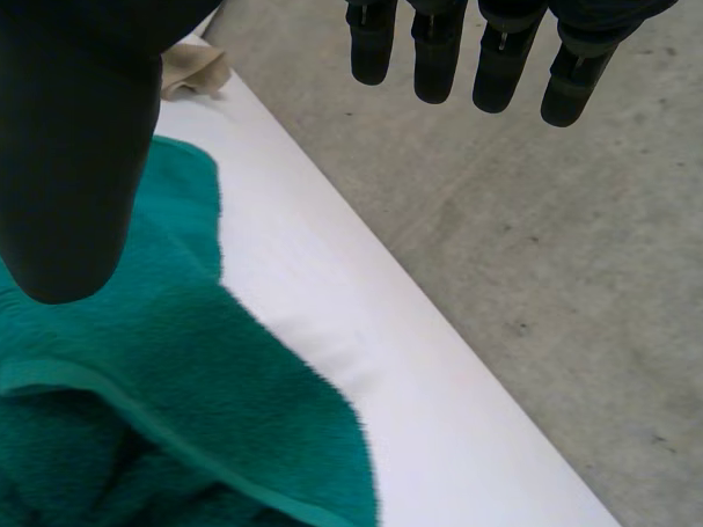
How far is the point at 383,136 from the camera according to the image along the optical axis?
0.711 metres

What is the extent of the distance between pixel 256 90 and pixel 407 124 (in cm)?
30.9

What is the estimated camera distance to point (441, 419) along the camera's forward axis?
1.448ft

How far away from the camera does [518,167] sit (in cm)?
61.8

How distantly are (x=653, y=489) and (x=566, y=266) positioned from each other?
28.8 centimetres

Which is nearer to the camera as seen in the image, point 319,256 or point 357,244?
point 319,256

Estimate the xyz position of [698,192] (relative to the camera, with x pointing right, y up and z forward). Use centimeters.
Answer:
(40.0, 8.2, 52.3)

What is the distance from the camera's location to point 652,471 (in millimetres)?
553

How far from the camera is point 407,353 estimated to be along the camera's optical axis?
1.614 ft

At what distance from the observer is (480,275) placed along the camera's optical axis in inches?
25.49

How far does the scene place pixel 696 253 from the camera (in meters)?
0.526

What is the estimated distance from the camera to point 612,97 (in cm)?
56.2

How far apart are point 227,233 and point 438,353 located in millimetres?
292

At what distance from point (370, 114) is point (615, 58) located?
1.109 ft

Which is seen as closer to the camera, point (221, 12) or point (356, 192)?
point (356, 192)

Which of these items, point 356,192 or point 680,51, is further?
point 356,192

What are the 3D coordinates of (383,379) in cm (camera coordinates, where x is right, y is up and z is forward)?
(3.0, -10.6, 42.0)
